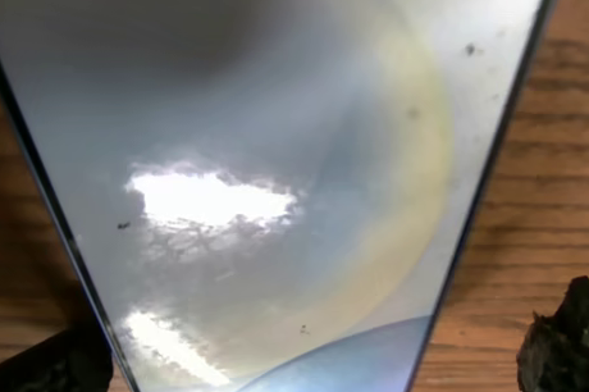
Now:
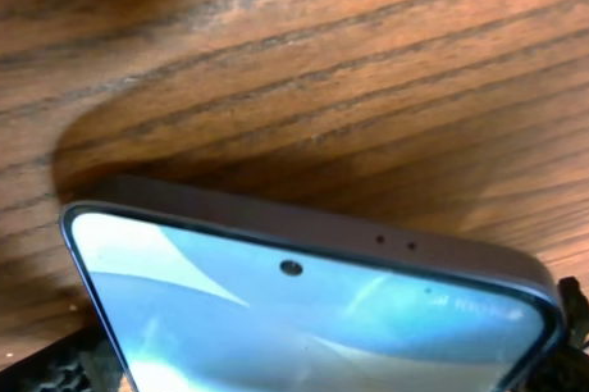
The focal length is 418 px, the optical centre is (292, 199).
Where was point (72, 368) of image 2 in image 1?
on the gripper
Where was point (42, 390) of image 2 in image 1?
on the gripper
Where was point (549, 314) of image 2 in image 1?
moved
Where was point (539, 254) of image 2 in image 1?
hidden
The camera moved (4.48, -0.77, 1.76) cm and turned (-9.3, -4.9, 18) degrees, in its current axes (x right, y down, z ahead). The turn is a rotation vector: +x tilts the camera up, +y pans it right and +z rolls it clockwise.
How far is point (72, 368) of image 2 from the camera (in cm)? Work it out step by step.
Match in image 1: it moves with the camera, so can't triangulate
Depth by eye: about 7.7 cm
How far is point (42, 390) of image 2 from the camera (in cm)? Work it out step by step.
Match in image 1: it moves with the camera, so can't triangulate
Depth by eye: about 6.9 cm
